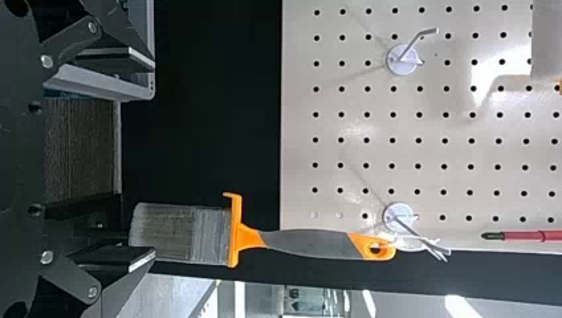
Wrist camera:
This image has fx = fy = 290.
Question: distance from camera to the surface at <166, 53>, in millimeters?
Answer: 411 mm

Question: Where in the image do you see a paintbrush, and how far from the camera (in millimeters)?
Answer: <298, 241>, 251 mm

